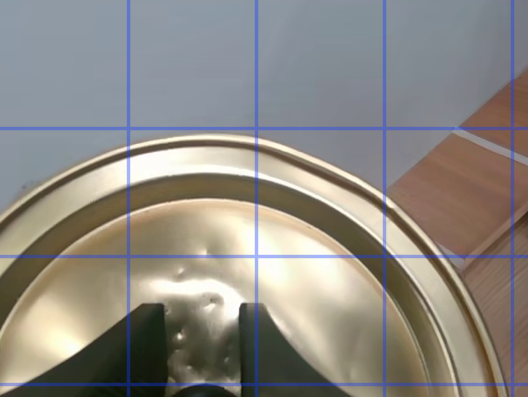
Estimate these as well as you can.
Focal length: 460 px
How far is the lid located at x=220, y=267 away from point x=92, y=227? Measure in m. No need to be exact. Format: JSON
{"value_m": 0.04}

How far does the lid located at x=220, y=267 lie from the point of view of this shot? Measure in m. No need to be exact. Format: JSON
{"value_m": 0.14}

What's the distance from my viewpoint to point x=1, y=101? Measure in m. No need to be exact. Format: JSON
{"value_m": 0.30}

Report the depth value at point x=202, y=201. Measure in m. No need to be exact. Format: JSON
{"value_m": 0.15}

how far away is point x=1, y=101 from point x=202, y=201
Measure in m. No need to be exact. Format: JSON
{"value_m": 0.23}

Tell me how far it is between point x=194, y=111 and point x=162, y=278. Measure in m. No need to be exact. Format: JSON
{"value_m": 0.27}

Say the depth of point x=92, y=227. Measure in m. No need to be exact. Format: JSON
{"value_m": 0.15}

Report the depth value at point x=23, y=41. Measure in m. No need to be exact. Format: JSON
{"value_m": 0.29}

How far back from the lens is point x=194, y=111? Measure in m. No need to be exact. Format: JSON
{"value_m": 0.39}

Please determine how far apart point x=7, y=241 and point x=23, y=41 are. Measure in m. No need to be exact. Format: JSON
{"value_m": 0.21}

